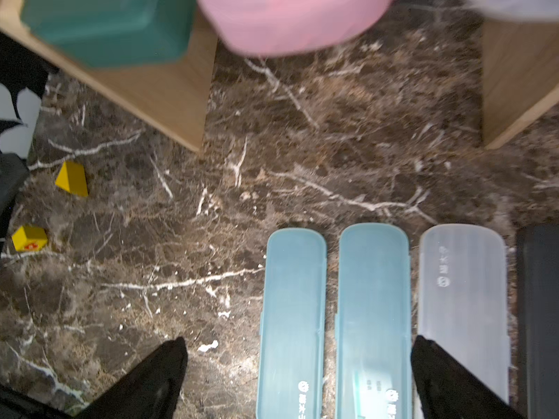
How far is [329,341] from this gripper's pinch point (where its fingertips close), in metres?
0.206

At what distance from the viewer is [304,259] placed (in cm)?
28.0

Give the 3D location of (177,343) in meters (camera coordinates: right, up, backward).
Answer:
(-0.039, -0.048, -0.092)

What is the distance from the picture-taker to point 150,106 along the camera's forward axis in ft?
0.966

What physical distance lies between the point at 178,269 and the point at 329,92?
1.047 feet

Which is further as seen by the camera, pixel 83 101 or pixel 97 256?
pixel 83 101

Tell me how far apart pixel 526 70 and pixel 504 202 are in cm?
11.8

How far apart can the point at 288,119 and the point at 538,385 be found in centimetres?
37.0

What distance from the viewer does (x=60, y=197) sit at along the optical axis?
46.0 centimetres

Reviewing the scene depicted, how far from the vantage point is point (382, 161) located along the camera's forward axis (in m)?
0.285

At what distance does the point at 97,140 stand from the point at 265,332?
0.440 meters

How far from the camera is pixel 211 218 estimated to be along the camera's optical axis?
34.9 cm

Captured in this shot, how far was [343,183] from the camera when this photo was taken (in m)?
0.296

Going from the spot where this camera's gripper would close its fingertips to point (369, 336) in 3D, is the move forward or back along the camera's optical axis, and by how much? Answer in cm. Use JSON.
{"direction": "forward", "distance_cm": 15.0}

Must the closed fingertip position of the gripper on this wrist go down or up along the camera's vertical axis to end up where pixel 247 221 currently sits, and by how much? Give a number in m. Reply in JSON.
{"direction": "up", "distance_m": 0.037}

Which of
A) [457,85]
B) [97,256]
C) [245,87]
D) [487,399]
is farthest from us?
[97,256]

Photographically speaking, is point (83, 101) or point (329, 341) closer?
point (329, 341)

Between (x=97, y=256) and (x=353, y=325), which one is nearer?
(x=353, y=325)

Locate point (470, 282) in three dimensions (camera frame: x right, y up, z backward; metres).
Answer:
(0.190, -0.068, -0.219)

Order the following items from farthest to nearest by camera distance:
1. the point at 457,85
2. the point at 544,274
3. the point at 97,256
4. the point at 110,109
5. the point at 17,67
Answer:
the point at 17,67 > the point at 110,109 > the point at 97,256 > the point at 457,85 > the point at 544,274

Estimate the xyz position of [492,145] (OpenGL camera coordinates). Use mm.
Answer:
(231, 65, -241)

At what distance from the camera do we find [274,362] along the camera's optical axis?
0.880ft

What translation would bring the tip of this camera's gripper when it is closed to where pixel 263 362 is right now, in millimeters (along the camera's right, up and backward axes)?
(-26, -115, -180)

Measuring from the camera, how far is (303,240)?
11.24 inches

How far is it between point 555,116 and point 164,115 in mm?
449

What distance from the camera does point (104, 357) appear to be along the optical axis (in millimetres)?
366

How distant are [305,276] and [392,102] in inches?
9.15
